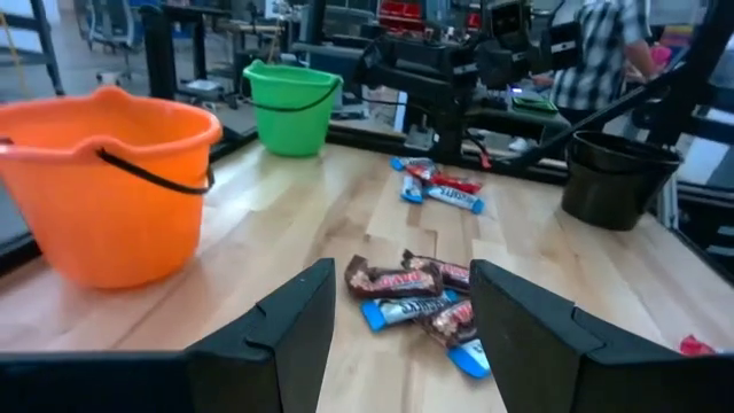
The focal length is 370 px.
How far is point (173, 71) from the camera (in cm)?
241.4
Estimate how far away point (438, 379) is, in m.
0.271
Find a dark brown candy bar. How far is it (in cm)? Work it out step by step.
Location: (373, 282)
Endpoints: (344, 274), (442, 289)
Span in pixels = sqrt((442 - 344)^2 + (289 - 274)^2) = 99 px
True span ≈ 9.2 cm
Distance from the camera = focal length * true span / span in pixels = 370 * 9.2 / 99 = 34.4 cm
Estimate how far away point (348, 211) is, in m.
0.487
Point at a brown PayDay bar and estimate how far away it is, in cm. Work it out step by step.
Location: (450, 326)
Endpoints: (442, 308), (458, 344)
Span in pixels = sqrt((458 - 442)^2 + (344 - 308)^2) = 39 px
True span ≈ 3.0 cm
Distance from the camera = focal length * true span / span in pixels = 370 * 3.0 / 39 = 28.5 cm
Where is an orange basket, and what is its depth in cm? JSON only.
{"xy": [106, 171], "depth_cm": 23.9}
